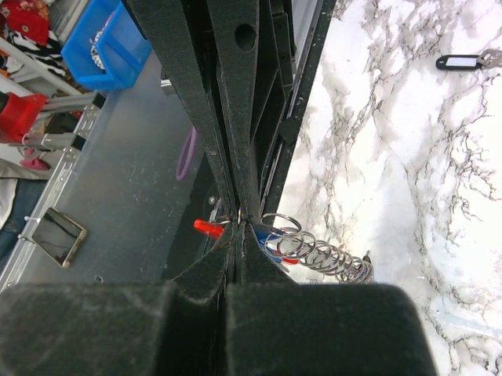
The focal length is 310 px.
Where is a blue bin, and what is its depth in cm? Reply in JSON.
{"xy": [122, 48], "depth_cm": 66.2}
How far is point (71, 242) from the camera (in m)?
0.575
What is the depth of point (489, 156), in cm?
30.7
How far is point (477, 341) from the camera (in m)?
0.258
